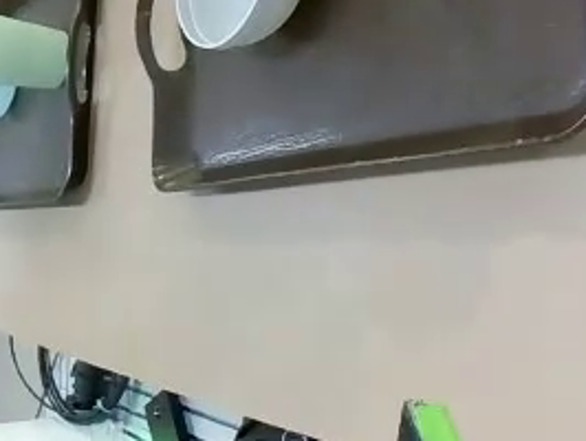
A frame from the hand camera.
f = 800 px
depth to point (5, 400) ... 341 cm
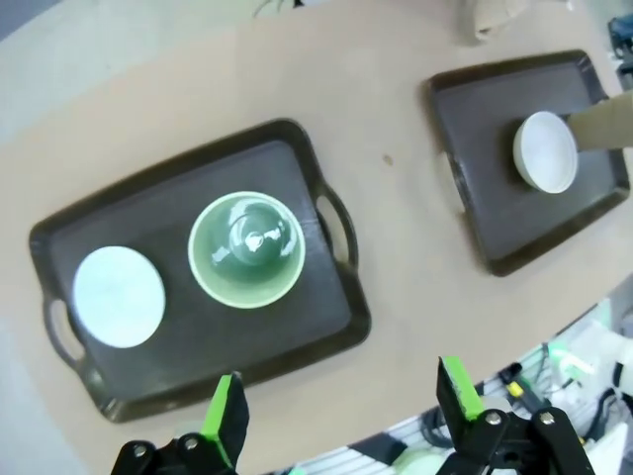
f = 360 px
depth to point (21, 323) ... 36 cm
